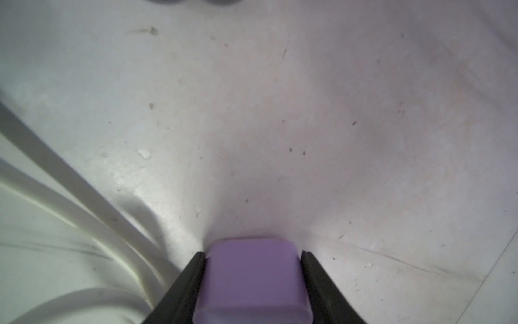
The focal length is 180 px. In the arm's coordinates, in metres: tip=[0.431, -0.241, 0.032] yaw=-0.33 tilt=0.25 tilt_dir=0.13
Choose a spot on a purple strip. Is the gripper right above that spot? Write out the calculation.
Purple strip: at (252, 283)
Going straight down, the gripper lands at: (252, 248)
Gap right in the image: about -0.005 m
Gap up in the image: about 0.009 m, after correcting for the viewing angle (in raw pixels, the point is below the landing spot)
Image right, in the arm's axes = (cos(yaw), sin(yaw)) = (cos(-0.33), sin(-0.33)) = (0.946, -0.324)
Image up, in the arm's axes = (-sin(yaw), cos(yaw)) = (0.324, 0.946)
Move = gap right * image right + gap up * image up = -0.005 * (0.946, -0.324) + 0.009 * (0.324, 0.946) = (-0.002, 0.010) m
Target = tip + move = (0.431, -0.241) + (-0.002, 0.010) = (0.429, -0.231) m
Distance to move = sqrt((-0.002)^2 + 0.010^2) = 0.010 m
Lined up (within 0.02 m)? 0.010 < 0.02, so yes
